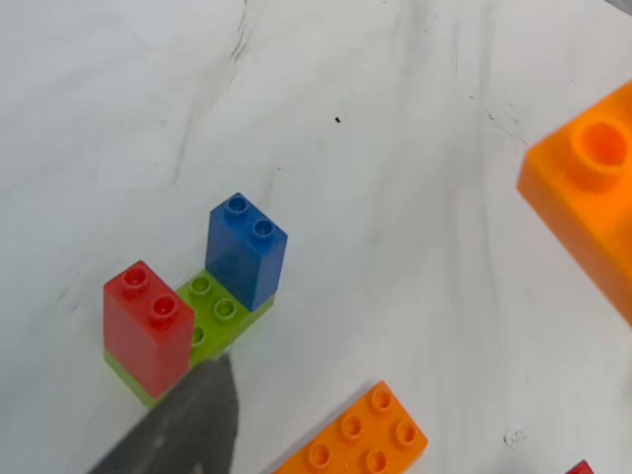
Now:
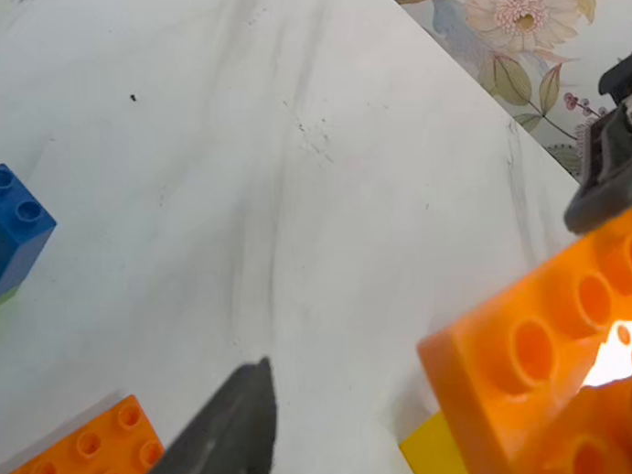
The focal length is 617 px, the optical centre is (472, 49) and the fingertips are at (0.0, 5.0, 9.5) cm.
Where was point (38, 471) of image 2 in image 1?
[316, 452]
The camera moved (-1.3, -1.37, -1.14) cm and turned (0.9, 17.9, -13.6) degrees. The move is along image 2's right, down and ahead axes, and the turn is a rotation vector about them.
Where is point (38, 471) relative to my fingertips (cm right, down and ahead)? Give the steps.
In image 1: (316, 452)
Lens distortion: small, but non-square pixels can throw off triangulation
Depth by eye ≈ 21.5 cm
Right of the camera ≈ -15.2 cm
Down from the camera ≈ 13.8 cm
From the fingertips = (right, down, depth) - fingertips = (-15.2, 13.8, 21.5) - (0.0, 5.0, 9.5) = (-15.2, 8.8, 12.0) cm
Between the fingers? no
